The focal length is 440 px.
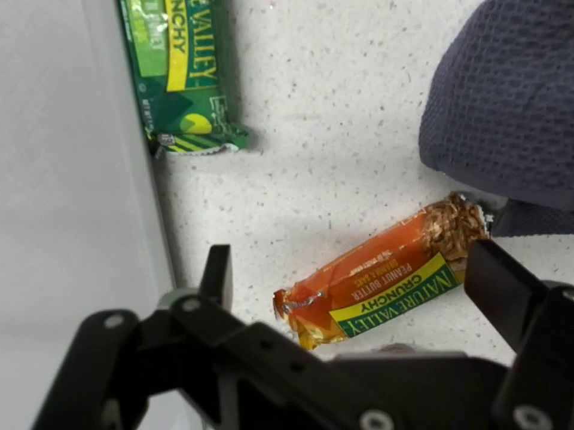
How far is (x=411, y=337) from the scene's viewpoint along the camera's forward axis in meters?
0.282

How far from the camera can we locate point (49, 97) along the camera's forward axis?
0.207m

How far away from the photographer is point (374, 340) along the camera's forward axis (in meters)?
0.282

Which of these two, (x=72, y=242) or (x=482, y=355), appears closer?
(x=72, y=242)

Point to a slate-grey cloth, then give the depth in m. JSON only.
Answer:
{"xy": [539, 113], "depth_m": 0.174}

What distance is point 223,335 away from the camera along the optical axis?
0.319 ft

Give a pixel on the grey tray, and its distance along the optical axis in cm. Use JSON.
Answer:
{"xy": [12, 180], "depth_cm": 22.4}

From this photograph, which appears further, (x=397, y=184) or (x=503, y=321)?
(x=397, y=184)

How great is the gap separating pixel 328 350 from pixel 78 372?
0.217 metres

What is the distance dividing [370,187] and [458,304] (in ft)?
0.320

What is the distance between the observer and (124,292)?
0.255 metres

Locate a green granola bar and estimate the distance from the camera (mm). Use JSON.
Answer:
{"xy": [186, 77], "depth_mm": 185}

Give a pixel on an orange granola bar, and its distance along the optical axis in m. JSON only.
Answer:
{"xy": [378, 272], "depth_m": 0.233}

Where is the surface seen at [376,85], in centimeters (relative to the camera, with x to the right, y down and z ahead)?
(4.4, -6.4, 21.5)

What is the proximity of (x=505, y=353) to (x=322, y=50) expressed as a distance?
0.225 metres

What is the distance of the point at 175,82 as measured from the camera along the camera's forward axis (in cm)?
18.6

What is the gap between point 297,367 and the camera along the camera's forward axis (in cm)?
8.4

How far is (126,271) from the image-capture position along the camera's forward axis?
24.9 centimetres

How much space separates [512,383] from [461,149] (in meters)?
0.139

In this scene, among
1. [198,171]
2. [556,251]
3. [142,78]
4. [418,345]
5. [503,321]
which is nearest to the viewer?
[503,321]

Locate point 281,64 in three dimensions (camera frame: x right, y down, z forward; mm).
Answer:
(-3, -73, 209)
